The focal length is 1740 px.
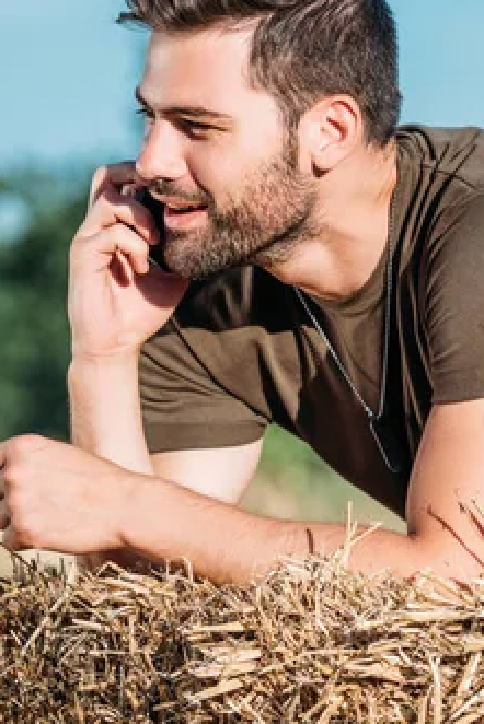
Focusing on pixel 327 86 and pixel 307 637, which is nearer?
pixel 307 637

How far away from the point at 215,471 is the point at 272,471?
24.8 m

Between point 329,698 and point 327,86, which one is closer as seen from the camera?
point 329,698

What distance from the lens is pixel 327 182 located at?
11.8 feet

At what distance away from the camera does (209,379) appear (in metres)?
4.19

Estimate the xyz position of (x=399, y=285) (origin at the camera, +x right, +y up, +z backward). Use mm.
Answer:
(328, 160, -3618)

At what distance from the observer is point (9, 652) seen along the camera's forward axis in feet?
10.7

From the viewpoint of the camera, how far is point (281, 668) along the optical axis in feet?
8.57

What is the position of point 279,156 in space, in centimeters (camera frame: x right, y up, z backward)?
(8, 42, -355)

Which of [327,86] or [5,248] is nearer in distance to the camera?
[327,86]

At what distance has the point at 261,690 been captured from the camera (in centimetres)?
264

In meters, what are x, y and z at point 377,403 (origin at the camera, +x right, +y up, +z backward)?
(0.30, -0.09, -3.85)

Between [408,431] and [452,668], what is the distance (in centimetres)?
131

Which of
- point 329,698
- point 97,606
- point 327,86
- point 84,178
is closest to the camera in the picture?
point 329,698

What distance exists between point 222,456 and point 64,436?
3155 cm

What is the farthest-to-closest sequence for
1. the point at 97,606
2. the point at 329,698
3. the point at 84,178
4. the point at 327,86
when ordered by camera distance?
the point at 84,178 → the point at 327,86 → the point at 97,606 → the point at 329,698

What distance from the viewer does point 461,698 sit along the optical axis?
2476 millimetres

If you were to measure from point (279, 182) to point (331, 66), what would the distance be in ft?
0.97

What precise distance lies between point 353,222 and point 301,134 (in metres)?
0.22

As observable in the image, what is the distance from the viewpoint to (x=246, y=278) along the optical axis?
4054mm

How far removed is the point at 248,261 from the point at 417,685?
1.35m

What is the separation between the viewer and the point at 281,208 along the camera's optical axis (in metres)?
3.57

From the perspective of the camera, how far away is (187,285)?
13.1ft
